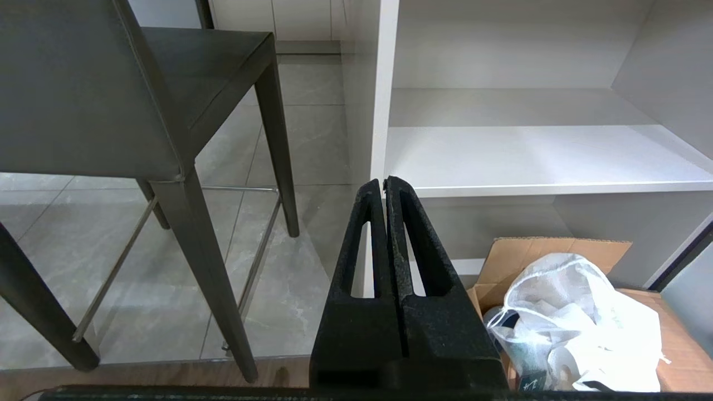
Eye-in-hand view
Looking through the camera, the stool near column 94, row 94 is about 13.0 inches away.
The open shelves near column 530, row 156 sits 22.5 inches from the camera.
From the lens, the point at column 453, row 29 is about 27.3 inches away.
